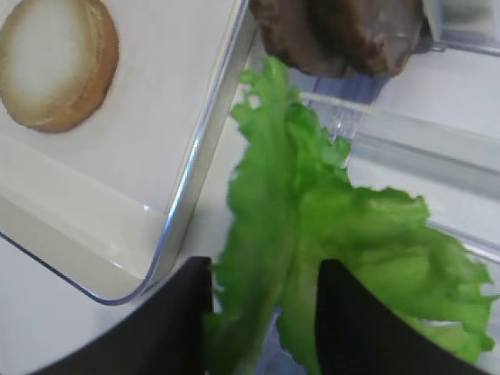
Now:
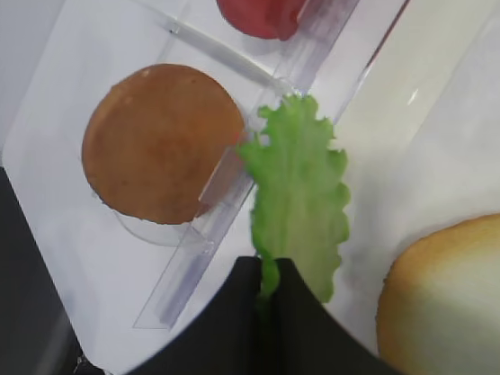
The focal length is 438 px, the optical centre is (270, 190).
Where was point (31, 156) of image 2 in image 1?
out of view
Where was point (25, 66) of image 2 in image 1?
out of view
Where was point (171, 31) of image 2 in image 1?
out of view
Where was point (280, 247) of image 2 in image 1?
out of view
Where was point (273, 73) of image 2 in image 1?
out of view
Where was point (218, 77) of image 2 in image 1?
out of view
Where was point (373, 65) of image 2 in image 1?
out of view
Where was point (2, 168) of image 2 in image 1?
out of view
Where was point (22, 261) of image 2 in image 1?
out of view
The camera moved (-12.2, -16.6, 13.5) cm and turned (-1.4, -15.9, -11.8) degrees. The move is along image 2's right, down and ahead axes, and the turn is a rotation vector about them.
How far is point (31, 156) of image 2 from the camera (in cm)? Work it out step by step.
Same point in image 1: out of view, so can't triangulate
Depth by eye ≈ 54.8 cm
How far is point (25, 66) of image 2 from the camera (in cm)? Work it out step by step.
Same point in image 1: out of view, so can't triangulate
Depth by eye ≈ 58.6 cm
